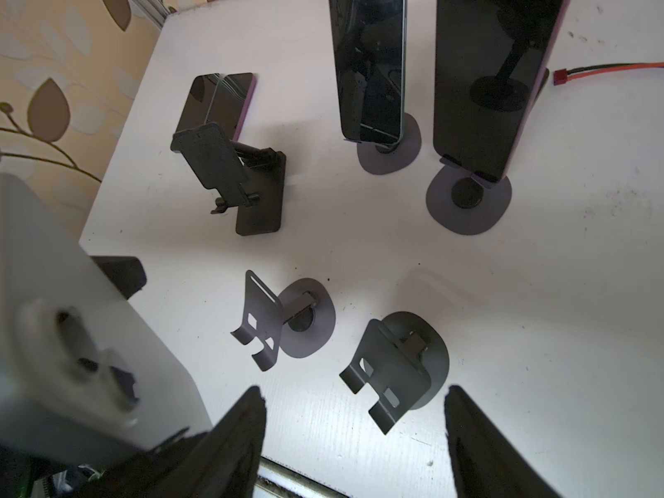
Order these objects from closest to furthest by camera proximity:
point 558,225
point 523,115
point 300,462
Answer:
point 523,115 < point 558,225 < point 300,462

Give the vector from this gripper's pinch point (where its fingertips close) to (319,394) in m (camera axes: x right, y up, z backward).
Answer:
(-0.019, -0.099, -0.214)

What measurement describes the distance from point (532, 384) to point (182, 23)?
876 mm

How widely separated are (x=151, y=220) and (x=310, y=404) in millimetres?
401

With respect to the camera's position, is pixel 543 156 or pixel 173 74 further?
pixel 173 74

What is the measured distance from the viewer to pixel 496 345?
0.252 m

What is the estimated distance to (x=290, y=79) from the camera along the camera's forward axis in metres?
0.456

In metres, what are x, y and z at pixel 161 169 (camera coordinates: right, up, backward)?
(-0.308, 0.137, -0.530)

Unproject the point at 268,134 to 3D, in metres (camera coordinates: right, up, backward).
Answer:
(-0.098, 0.169, -0.444)

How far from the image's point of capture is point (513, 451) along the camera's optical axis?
0.068 metres

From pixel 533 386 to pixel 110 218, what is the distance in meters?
0.691

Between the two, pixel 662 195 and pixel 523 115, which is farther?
pixel 662 195

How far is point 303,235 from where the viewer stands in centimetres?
36.9

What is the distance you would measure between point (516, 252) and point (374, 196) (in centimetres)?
16.3

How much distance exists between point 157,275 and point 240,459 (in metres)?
0.449

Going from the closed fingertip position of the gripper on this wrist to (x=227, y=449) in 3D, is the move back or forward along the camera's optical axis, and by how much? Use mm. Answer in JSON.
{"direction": "back", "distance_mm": 18}

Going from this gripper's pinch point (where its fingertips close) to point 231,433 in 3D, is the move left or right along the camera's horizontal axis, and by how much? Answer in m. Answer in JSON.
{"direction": "left", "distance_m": 0.035}

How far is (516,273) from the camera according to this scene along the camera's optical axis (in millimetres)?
259

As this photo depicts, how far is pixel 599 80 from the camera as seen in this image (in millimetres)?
269

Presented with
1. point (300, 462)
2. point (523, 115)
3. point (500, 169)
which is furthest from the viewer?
point (300, 462)

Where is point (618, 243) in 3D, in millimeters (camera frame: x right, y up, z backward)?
(257, 4, -232)

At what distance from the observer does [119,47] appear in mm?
628

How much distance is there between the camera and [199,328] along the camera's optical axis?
0.399m

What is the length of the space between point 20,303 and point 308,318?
0.278 meters

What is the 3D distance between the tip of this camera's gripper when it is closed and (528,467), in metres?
0.051

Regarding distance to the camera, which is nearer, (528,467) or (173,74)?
(528,467)

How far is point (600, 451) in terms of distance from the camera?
20.7 cm
